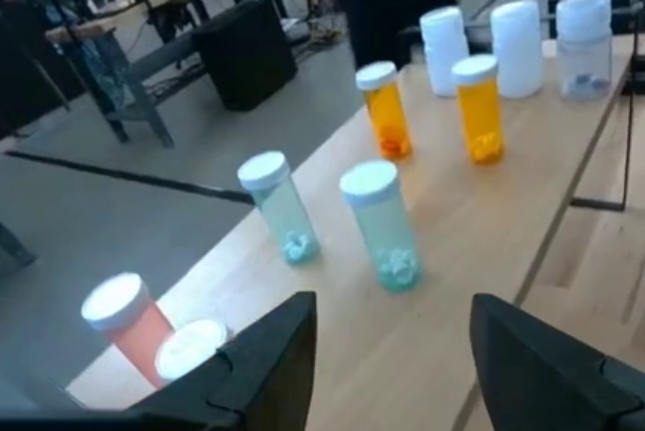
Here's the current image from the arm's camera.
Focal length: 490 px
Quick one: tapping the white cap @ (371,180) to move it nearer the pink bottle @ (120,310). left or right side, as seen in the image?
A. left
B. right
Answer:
B
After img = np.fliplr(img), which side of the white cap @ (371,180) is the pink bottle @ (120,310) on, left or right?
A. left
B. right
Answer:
B
